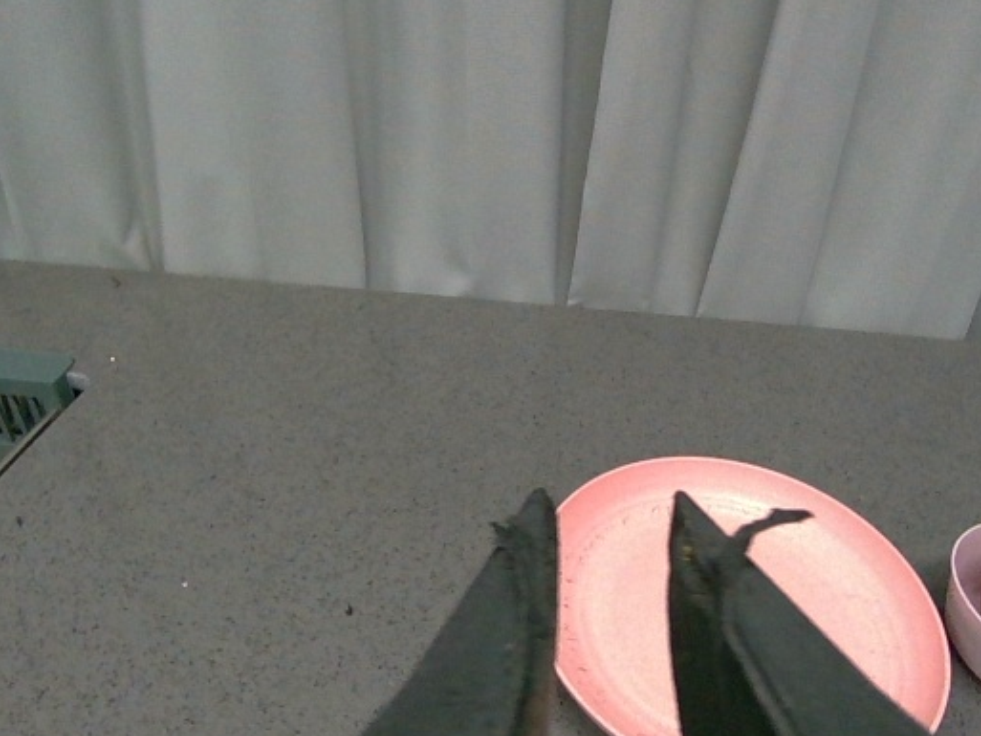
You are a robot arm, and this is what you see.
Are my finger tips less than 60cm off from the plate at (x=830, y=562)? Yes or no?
Yes

